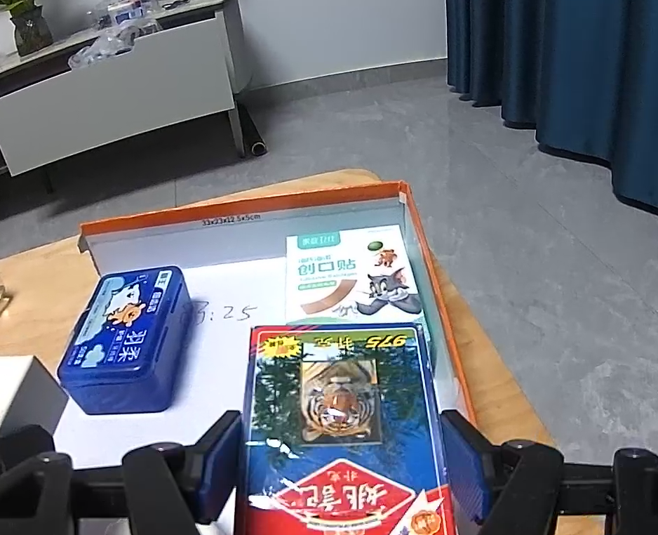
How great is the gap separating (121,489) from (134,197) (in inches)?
53.96

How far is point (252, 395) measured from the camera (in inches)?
5.60

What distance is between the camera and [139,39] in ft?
3.55

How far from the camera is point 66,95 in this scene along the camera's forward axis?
1095mm

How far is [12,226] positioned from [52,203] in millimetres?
143

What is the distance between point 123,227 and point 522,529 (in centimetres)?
33.4

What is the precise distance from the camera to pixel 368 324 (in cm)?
16.1

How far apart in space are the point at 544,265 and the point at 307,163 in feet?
2.26

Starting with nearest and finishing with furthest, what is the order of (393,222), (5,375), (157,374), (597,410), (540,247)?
(5,375), (157,374), (393,222), (597,410), (540,247)

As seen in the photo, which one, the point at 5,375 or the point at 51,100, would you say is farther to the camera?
the point at 51,100

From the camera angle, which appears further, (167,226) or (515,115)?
(515,115)

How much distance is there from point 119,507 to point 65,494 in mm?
14

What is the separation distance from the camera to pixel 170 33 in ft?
3.59

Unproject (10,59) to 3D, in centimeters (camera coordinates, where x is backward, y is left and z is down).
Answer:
(-122.0, 92.2, -61.5)

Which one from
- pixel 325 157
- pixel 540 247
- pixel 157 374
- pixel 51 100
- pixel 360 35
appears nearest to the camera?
pixel 157 374

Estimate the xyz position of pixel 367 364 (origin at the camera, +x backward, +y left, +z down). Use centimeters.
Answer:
(-14.9, -1.1, 2.8)

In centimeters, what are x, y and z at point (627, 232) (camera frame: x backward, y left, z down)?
(-99.1, -64.0, -8.4)

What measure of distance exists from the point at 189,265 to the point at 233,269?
33 mm

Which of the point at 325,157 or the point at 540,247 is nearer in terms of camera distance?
the point at 540,247

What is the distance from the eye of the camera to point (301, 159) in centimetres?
140.0

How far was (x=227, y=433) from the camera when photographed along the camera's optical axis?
0.12m

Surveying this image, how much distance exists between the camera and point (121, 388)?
251 millimetres

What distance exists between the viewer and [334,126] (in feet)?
5.06
